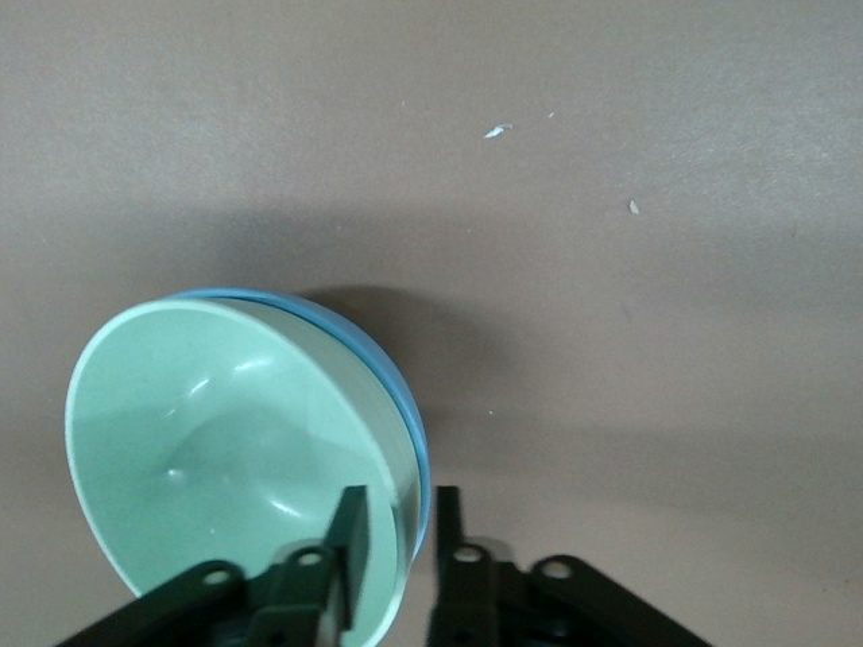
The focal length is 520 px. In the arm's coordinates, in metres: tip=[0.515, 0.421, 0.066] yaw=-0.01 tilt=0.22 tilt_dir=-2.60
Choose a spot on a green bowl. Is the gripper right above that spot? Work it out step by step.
Green bowl: pixel (223, 421)
Spot straight below the gripper: (400, 515)
Gap right in the picture ≈ -0.087 m
Gap up in the picture ≈ 0.007 m
Picture right, in the arm's axes = (cos(yaw), sin(yaw)) = (cos(-0.01), sin(-0.01)) = (1.000, -0.010)
Picture up, in the arm's axes = (-sin(yaw), cos(yaw)) = (0.010, 1.000)
Move = gap right × picture right + gap up × picture up = -0.087 × (1.000, -0.010) + 0.007 × (0.010, 1.000) = (-0.087, 0.008) m
New position = tip + move = (0.515, 0.421) + (-0.087, 0.008) = (0.428, 0.429) m
Distance to move = √((-0.087)² + 0.008²) = 0.087 m
Lined up (within 0.02 m)? 0.087 ≥ 0.02, so no
